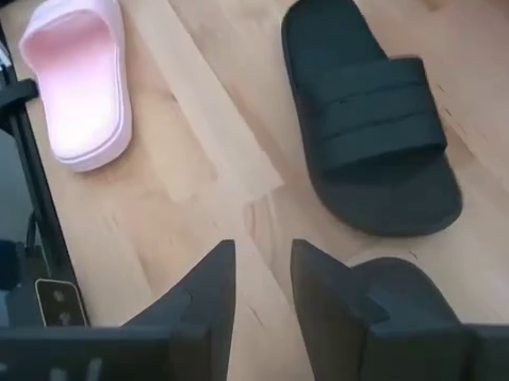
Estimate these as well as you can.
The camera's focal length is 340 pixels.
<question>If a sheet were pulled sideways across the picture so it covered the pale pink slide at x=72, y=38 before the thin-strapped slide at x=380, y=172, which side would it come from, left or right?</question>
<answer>Left.</answer>
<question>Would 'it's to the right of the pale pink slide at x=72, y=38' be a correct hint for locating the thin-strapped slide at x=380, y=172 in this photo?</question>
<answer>Yes.</answer>
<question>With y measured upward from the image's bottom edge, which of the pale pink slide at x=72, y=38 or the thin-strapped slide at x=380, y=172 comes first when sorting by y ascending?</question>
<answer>The thin-strapped slide.</answer>
